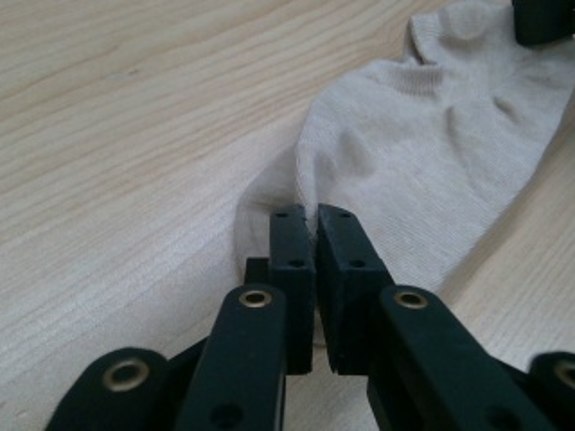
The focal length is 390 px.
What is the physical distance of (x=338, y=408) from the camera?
0.12 meters

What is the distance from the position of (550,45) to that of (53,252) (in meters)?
0.23

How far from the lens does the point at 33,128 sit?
6.28 inches

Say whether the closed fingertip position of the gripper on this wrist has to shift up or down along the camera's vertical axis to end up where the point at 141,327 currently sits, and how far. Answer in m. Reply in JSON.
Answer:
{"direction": "down", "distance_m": 0.029}

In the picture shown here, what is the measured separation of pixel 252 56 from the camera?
20.3 centimetres

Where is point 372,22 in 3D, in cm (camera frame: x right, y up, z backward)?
(5.1, 11.7, -23.7)

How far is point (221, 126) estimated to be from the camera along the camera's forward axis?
176mm

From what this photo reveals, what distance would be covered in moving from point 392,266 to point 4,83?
0.18 m

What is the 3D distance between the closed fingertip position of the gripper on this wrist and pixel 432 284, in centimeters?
5.0

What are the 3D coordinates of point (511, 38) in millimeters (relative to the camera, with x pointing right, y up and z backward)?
(108, 86, -192)

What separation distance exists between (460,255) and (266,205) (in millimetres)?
74

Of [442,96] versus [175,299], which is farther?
[442,96]

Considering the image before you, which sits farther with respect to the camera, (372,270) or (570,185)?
(570,185)

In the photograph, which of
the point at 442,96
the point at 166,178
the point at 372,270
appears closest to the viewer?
the point at 372,270

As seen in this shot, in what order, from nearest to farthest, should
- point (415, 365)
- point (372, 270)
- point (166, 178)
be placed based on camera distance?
1. point (415, 365)
2. point (372, 270)
3. point (166, 178)

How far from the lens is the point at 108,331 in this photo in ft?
0.41

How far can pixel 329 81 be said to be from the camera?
0.20 m

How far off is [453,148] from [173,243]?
0.13m

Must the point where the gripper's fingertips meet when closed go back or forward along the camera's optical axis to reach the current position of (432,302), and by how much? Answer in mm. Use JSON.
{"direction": "back", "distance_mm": 42}

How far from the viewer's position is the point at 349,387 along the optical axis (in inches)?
4.99

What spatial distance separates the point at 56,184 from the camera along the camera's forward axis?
0.485 feet

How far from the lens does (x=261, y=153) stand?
0.561 ft

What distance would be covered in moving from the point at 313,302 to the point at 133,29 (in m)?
0.19

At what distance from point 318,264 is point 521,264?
0.354 ft

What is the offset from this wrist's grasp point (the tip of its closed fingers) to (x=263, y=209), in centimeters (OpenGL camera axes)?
(-1.4, 1.0, -3.8)

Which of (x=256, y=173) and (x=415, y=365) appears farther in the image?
(x=256, y=173)

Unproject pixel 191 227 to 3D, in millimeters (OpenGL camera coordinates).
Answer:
(-37, -4, -147)
